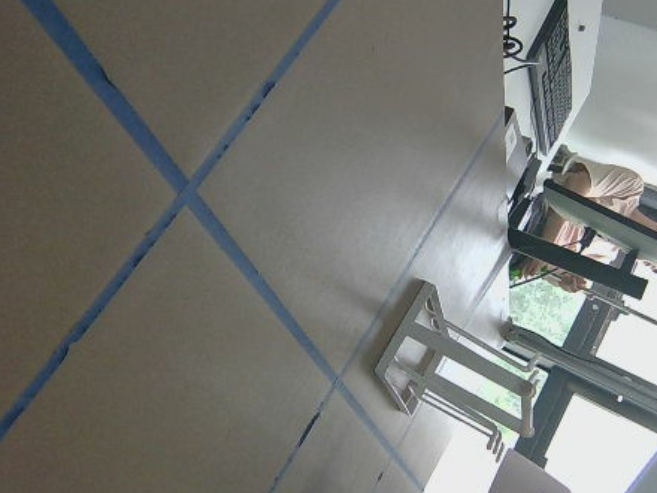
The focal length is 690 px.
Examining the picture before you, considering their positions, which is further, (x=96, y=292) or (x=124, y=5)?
(x=96, y=292)

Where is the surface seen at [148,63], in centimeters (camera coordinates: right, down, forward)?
(-8.7, -8.9, 34.2)

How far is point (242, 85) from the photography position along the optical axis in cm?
40.7

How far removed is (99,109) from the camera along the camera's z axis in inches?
12.96

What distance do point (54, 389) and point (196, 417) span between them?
15.7 cm

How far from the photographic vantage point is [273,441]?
669mm

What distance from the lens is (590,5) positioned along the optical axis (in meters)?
1.423

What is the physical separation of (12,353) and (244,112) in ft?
0.591

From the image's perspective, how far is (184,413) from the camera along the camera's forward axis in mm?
509

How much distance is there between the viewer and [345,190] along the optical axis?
578mm

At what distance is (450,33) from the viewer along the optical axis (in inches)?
24.65

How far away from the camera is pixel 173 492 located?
543 millimetres

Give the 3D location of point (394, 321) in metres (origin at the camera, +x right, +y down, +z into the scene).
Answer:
(0.080, 0.090, 0.831)

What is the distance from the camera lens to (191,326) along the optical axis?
470mm

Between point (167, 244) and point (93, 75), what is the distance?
122mm

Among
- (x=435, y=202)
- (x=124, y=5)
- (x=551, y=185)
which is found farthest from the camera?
(x=551, y=185)

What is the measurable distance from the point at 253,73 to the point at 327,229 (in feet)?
0.635

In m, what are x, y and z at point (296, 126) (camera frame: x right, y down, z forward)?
(-0.022, -0.082, 0.474)

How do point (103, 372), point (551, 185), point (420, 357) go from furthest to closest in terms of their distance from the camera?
point (551, 185) → point (420, 357) → point (103, 372)

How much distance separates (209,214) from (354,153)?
170 millimetres

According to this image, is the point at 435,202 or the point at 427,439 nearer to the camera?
the point at 435,202

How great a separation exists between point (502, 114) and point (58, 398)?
0.646m

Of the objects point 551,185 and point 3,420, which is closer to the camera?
point 3,420
